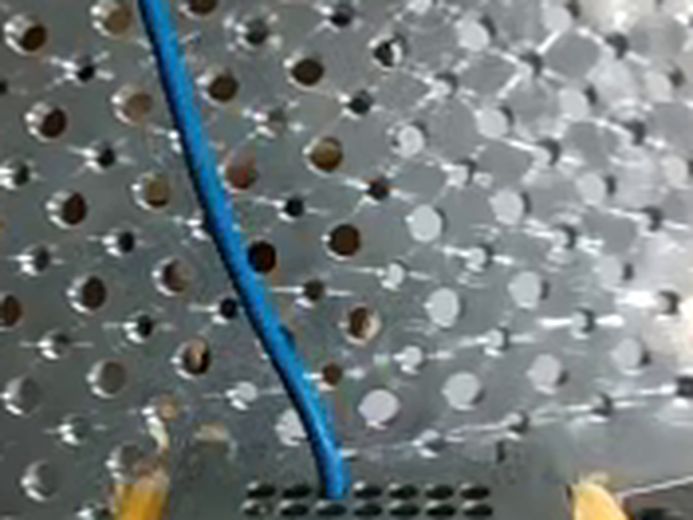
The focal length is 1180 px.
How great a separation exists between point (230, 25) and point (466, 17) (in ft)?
0.177

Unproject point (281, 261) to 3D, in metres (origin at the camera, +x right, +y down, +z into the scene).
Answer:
(-0.015, 0.000, 0.274)

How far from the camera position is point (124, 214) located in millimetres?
273

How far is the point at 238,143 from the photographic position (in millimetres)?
275

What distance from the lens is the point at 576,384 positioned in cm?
27.4

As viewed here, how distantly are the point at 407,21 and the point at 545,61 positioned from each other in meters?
0.033

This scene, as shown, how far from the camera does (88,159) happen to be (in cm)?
27.5

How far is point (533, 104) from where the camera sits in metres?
0.276

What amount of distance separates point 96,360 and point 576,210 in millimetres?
116

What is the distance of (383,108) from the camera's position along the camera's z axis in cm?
27.5

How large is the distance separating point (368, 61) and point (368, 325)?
60 mm

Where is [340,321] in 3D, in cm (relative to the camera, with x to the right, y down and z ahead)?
(-0.1, 1.4, 27.3)

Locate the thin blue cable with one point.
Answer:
[210,191]

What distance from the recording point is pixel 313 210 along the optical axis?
274mm

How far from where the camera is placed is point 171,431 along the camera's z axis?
272mm
